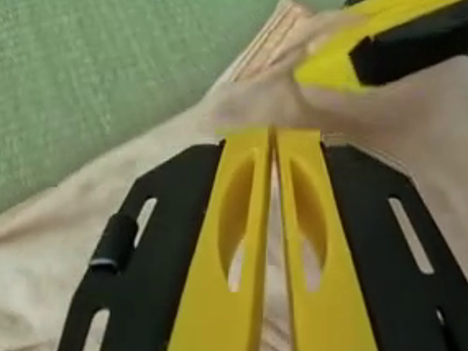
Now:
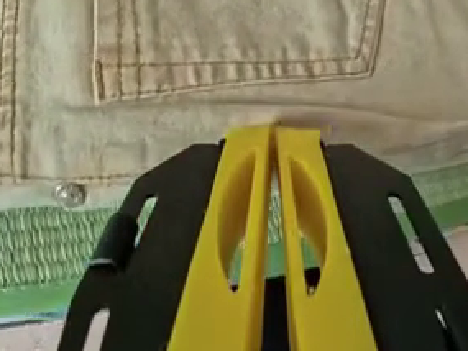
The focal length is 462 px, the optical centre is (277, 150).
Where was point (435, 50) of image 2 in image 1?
out of view
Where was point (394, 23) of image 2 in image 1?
out of view
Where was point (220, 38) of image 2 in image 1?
out of view
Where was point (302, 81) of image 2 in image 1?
out of view
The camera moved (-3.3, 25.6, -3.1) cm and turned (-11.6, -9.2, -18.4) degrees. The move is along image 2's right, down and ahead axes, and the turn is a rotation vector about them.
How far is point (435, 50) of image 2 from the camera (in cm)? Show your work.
In image 1: out of view, so can't triangulate
Depth: about 35.5 cm
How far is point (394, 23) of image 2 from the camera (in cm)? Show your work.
In image 1: out of view, so can't triangulate
Depth: about 34.7 cm
